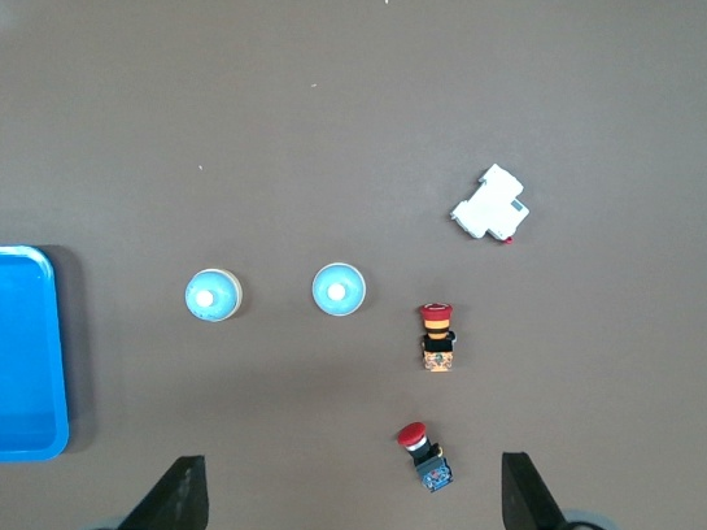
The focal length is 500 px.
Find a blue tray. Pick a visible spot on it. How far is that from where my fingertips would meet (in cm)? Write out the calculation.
Where the fingertips would meet: pixel (353, 463), depth: about 16.4 cm
Blue tray: pixel (18, 424), depth: about 63.5 cm
Ahead = object depth - fingertip depth = 63.5 - 16.4 = 47.1 cm
Right of the fingertips: about -46.0 cm
Down from the fingertips: about 12.4 cm
Total distance = sqrt(ahead^2 + right^2 + down^2) = sqrt(47.1^2 + (-46.0)^2 + 12.4^2) = 67.0 cm
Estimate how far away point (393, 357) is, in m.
0.623
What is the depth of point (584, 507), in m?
0.638
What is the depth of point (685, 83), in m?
0.585
